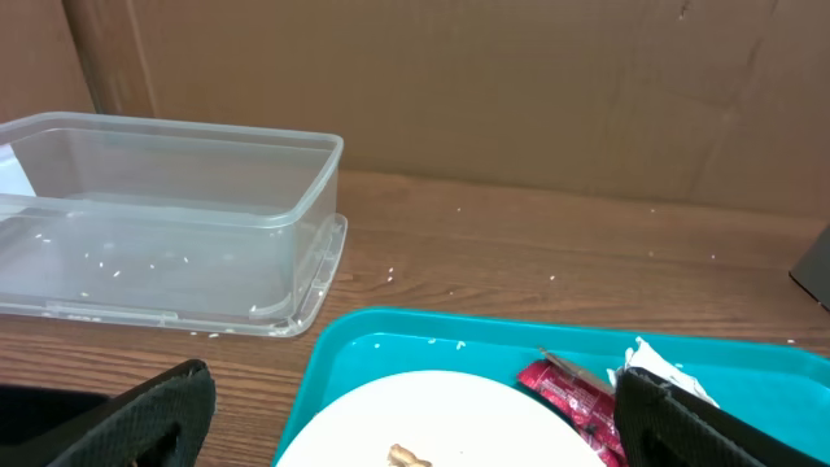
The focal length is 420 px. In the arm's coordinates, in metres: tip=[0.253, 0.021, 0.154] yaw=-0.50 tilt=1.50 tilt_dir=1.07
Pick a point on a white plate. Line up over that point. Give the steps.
White plate: at (454, 415)
Spot straight below the gripper: below the image
Offset right in the image ≈ 0.036 m
Offset up in the image ≈ 0.104 m
Image right, in the arm's axes = (cos(yaw), sin(yaw)) = (cos(-0.50), sin(-0.50)) = (0.878, -0.479)
Image up, in the arm's axes = (-sin(yaw), cos(yaw)) = (0.479, 0.878)
Move = offset right · image right + offset up · image up = 0.036 · (0.878, -0.479) + 0.104 · (0.479, 0.878) = (0.081, 0.074) m
New position = tip + move = (0.253, 0.021) + (0.081, 0.074) = (0.334, 0.095) m
Distance to move = √(0.081² + 0.074²) = 0.110 m
Lined up already (within 0.02 m)? 0.110 ≥ 0.02, so no
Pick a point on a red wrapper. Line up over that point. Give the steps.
Red wrapper: at (577, 397)
Spot straight below the gripper: below the image
Offset right in the image ≈ 0.117 m
Offset up in the image ≈ 0.119 m
Image right, in the arm's axes = (cos(yaw), sin(yaw)) = (cos(-0.50), sin(-0.50)) = (0.878, -0.479)
Image up, in the arm's axes = (-sin(yaw), cos(yaw)) = (0.479, 0.878)
Move = offset right · image right + offset up · image up = 0.117 · (0.878, -0.479) + 0.119 · (0.479, 0.878) = (0.160, 0.048) m
New position = tip + move = (0.253, 0.021) + (0.160, 0.048) = (0.413, 0.069) m
Distance to move = √(0.160² + 0.048²) = 0.167 m
Lined up already (within 0.02 m)? 0.167 ≥ 0.02, so no
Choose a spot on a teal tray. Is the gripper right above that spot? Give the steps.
Teal tray: at (765, 380)
Spot straight below the gripper: below the image
Offset right in the image ≈ 0.284 m
Offset up in the image ≈ 0.158 m
Image right, in the arm's axes = (cos(yaw), sin(yaw)) = (cos(-0.50), sin(-0.50)) = (0.878, -0.479)
Image up, in the arm's axes = (-sin(yaw), cos(yaw)) = (0.479, 0.878)
Move = offset right · image right + offset up · image up = 0.284 · (0.878, -0.479) + 0.158 · (0.479, 0.878) = (0.325, 0.003) m
New position = tip + move = (0.253, 0.021) + (0.325, 0.003) = (0.578, 0.024) m
Distance to move = √(0.325² + 0.003²) = 0.325 m
Lined up (within 0.02 m)? 0.325 ≥ 0.02, so no
